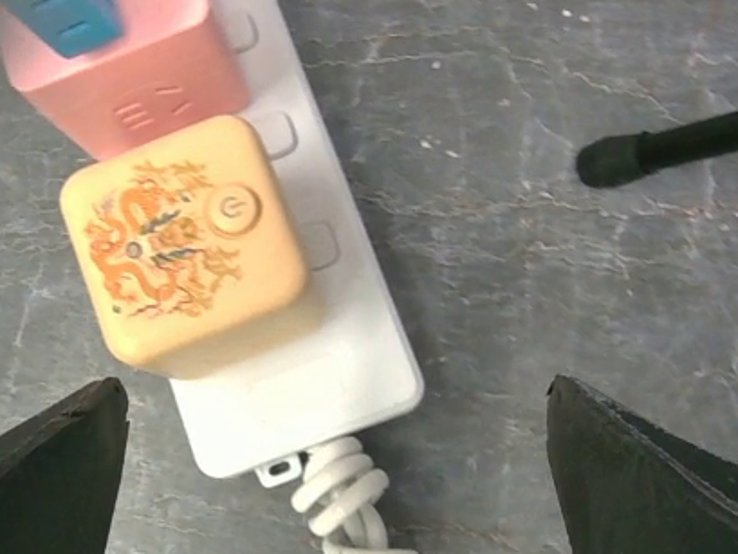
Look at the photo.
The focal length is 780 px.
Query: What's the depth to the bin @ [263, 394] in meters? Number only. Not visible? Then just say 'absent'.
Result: absent
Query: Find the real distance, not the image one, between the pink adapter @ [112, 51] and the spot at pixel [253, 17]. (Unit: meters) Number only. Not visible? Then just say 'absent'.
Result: 0.078
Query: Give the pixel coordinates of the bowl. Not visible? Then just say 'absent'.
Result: absent
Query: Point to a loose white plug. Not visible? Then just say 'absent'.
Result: absent
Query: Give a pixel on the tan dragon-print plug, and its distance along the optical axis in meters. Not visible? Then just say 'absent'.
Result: [186, 264], 0.199 metres
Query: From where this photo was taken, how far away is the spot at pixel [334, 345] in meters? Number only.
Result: 0.253
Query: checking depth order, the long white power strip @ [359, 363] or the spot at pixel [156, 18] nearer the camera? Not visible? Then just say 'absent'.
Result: spot at pixel [156, 18]
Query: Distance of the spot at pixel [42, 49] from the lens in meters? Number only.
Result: 0.211
